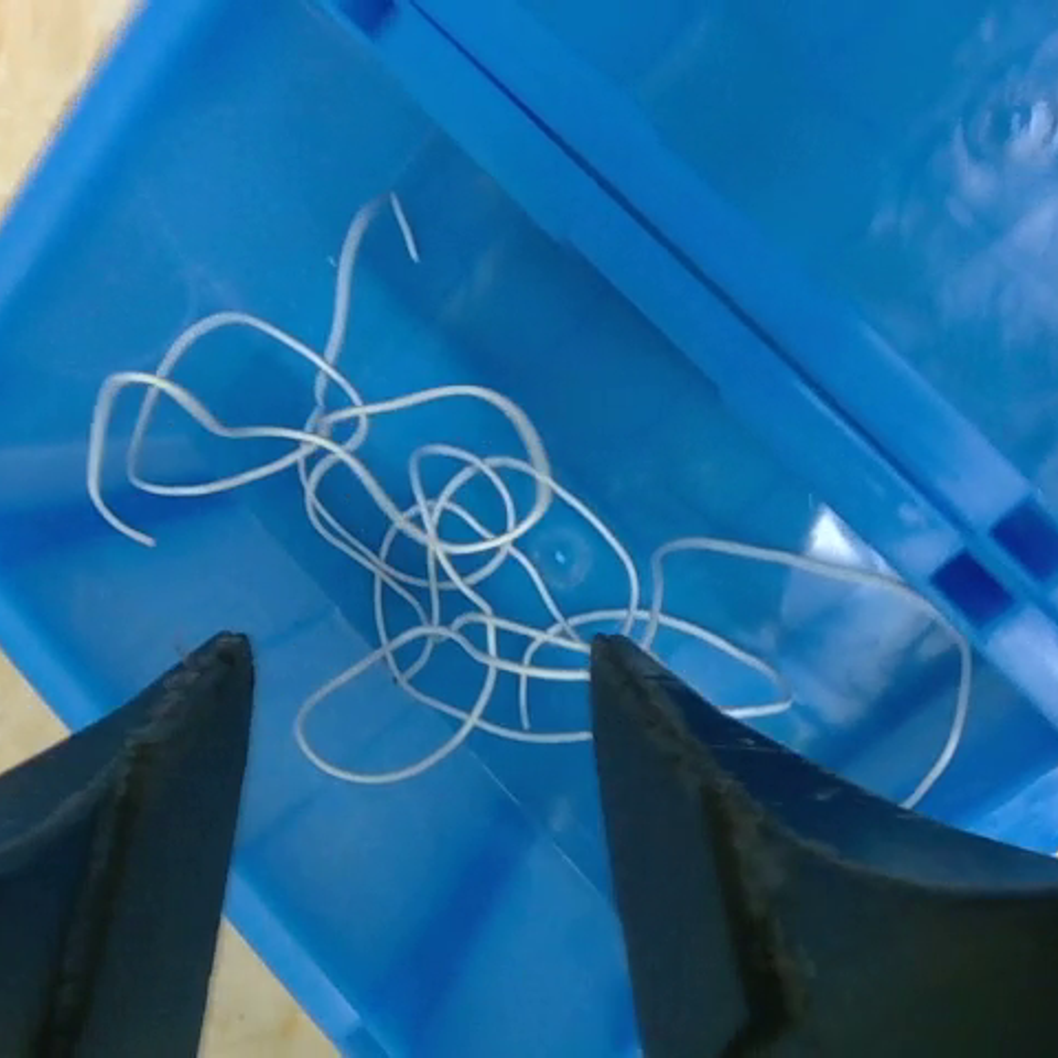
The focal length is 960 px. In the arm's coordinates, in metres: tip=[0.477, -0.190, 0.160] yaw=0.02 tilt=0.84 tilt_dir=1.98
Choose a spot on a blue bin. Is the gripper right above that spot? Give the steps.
Blue bin: pixel (419, 898)
Spot straight below the gripper: (597, 554)
Error right in the picture ≈ -0.025 m
Error up in the picture ≈ -0.075 m
Picture right, in the arm's axes = (cos(yaw), sin(yaw)) = (cos(0.02), sin(0.02)) = (1.000, 0.020)
Picture up, in the arm's axes = (-sin(yaw), cos(yaw)) = (-0.020, 1.000)
Move = error right × picture right + error up × picture up = -0.025 × (1.000, 0.020) + (-0.075) × (-0.020, 1.000) = (-0.024, -0.075) m
New position = tip + move = (0.477, -0.190) + (-0.024, -0.075) = (0.453, -0.265) m
Distance to move = √((-0.024)² + (-0.075)²) = 0.079 m
Lined up (within 0.02 m)? 0.079 ≥ 0.02, so no
